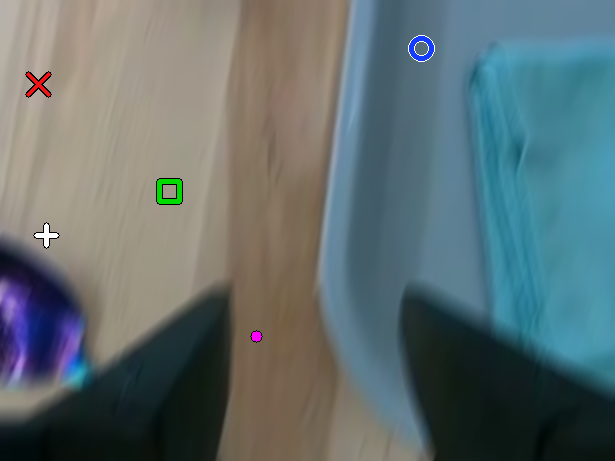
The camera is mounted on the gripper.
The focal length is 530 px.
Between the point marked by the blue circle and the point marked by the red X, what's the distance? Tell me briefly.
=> The distance is about 14.9 cm.
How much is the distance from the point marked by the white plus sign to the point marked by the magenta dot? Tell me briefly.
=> Close to 8.7 cm.
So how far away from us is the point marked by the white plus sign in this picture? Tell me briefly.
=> Estimated at 19.0 cm.
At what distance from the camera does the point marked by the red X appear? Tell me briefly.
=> Depth: 19.8 cm.
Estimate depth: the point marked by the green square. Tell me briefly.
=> The depth is 19.5 cm.
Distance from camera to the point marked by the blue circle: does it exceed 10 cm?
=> yes
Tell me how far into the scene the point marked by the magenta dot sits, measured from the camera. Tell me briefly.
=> About 18.9 cm.
